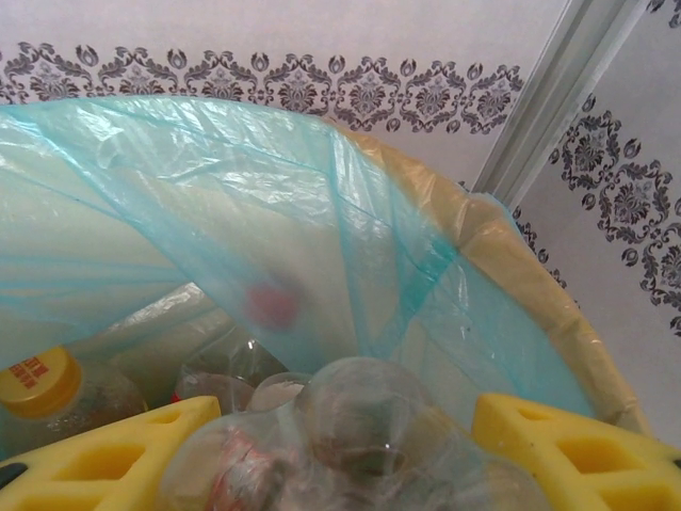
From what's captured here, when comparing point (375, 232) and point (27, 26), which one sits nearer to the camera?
point (375, 232)

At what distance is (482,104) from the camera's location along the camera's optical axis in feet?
1.256

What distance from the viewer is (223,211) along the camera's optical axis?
0.187 m

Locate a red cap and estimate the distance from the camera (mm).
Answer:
[274, 304], 206 mm

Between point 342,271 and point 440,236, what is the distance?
52 millimetres

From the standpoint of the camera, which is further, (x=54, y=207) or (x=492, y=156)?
(x=492, y=156)

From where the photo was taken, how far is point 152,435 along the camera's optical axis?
72mm

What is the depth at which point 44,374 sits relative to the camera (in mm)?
178

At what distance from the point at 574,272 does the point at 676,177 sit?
11.7 cm

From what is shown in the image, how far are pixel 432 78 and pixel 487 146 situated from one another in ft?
0.354

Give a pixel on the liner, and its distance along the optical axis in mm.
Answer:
(321,212), 181 mm

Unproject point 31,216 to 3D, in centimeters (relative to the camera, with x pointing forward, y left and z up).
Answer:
(15.8, 11.7, 1.5)

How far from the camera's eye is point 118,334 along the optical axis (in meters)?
0.216

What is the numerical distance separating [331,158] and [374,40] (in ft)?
0.656

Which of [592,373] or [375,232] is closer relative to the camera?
[592,373]

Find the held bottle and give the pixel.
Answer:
(352, 409)

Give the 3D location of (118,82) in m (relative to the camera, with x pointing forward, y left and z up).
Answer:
(0.312, 0.166, 0.129)

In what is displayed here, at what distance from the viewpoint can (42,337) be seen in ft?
0.581

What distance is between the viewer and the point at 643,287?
310mm

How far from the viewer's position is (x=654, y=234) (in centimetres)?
29.8
